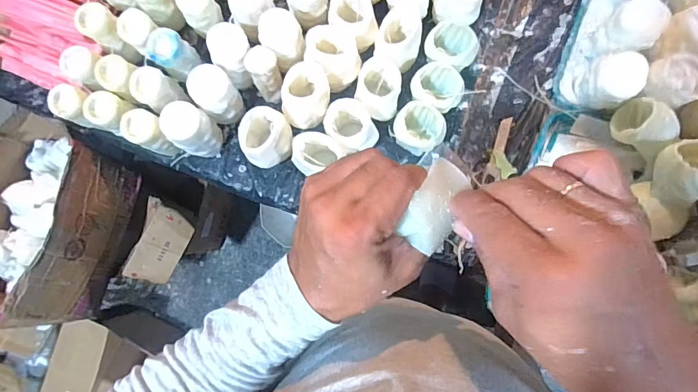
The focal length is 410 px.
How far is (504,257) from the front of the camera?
0.649ft

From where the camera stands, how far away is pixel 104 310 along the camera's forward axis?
1098mm

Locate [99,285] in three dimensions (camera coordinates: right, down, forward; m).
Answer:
(-0.510, 0.183, 0.844)

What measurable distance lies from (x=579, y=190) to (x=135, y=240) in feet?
3.081

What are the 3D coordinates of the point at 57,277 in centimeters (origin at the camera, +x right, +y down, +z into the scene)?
(-52.3, 14.6, 74.2)

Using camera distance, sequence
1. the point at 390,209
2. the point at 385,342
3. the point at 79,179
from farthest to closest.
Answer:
the point at 79,179 > the point at 385,342 > the point at 390,209

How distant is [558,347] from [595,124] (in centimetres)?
56.0

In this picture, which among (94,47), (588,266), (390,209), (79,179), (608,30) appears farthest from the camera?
(79,179)

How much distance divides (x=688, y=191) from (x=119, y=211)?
37.77 inches

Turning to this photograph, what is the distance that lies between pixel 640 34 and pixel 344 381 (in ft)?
2.032

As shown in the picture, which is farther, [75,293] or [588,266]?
[75,293]

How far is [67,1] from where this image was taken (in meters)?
0.659

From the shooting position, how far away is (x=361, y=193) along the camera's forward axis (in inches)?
9.56

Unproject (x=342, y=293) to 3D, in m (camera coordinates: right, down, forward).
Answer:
(-0.004, 0.061, 0.257)

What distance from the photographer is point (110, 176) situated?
2.696 ft

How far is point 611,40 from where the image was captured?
1.955ft

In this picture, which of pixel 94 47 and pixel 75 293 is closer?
pixel 94 47

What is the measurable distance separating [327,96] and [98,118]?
342 mm

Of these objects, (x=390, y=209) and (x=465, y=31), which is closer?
(x=390, y=209)

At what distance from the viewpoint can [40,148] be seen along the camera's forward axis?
2.806ft

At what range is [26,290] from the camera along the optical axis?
702 mm

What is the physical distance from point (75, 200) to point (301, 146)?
0.456 meters

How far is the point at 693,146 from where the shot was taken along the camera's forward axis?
0.561m
